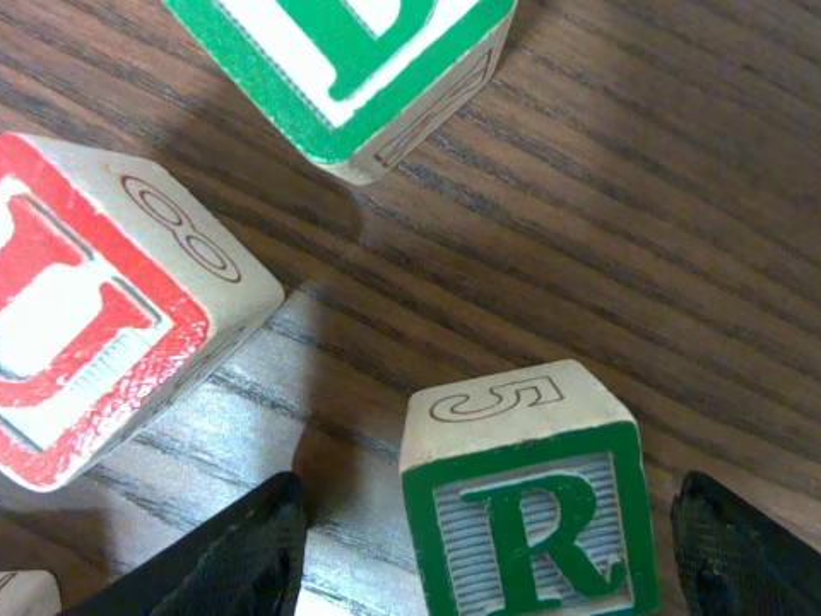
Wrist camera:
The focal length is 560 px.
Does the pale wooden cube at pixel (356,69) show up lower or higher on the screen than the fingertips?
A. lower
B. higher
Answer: B
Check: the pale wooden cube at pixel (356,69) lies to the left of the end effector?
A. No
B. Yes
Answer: B
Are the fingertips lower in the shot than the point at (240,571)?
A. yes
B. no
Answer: B
